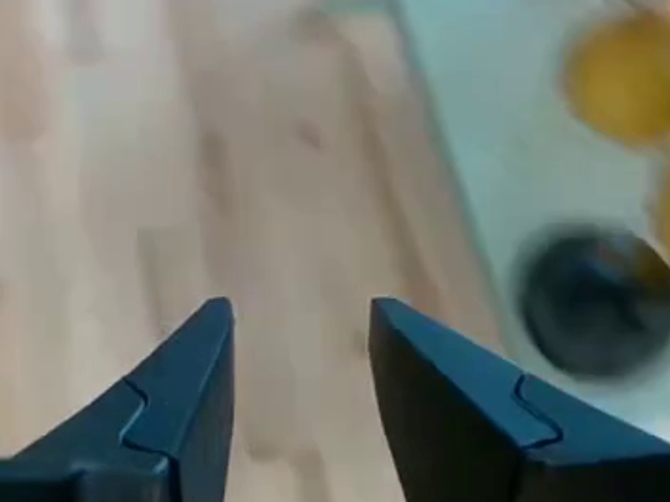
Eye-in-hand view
farther object (the spot at pixel (x=322, y=69) | the black dome holder at (x=596, y=299)): spot at pixel (x=322, y=69)
camera range to the spot at pixel (x=223, y=12) (cm): 44.4
depth separation the spot at pixel (x=191, y=400) to the spot at pixel (x=124, y=185) (cm): 33.7
